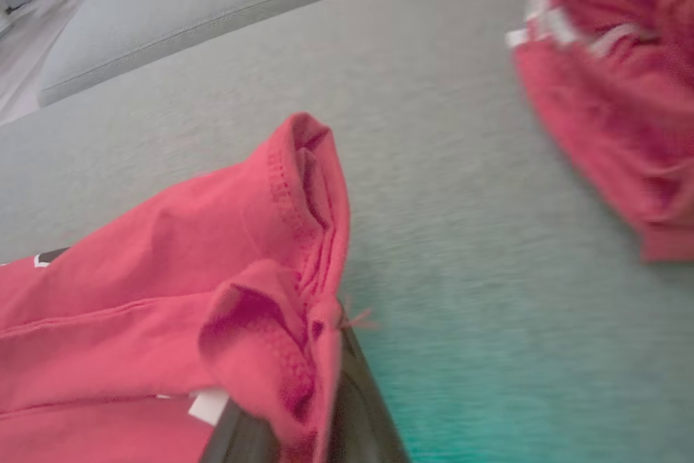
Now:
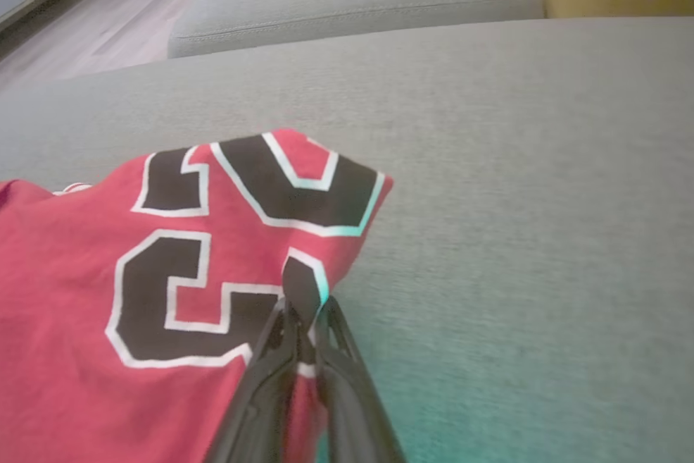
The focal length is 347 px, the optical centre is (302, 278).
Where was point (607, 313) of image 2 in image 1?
[370, 258]
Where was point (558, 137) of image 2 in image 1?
[337, 102]
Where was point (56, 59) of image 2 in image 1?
out of view
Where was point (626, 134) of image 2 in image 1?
[396, 83]
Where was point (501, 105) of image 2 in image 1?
[291, 85]
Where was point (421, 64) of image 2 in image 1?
[231, 63]
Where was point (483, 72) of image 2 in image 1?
[280, 57]
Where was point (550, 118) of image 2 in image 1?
[331, 85]
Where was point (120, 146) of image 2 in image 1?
out of view
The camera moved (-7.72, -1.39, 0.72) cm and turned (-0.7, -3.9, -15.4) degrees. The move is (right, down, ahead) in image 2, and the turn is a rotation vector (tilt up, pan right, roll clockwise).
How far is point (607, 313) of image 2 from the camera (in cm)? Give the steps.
Same point in image 1: (370, 258)
Lens distortion: too large to triangulate
Depth ≈ 12.7 cm
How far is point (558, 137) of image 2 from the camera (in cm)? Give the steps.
Same point in image 1: (337, 102)
Lens distortion: small
Without the rotation = (337, 102) rotated by (0.7, 3.9, 15.4) degrees = (408, 113)
Disparity in x = 408 − 558 = -150 px
Pixels from centre = 408 − 302 = 106 px
Depth = (focal length × move right − pixels from centre × move ahead) / disparity = (347 × (-7.72) − 106 × 0.72) / (-150) = (-2678.84 − 76.32) / (-150) = -2755.16 / (-150) = 18.4 cm
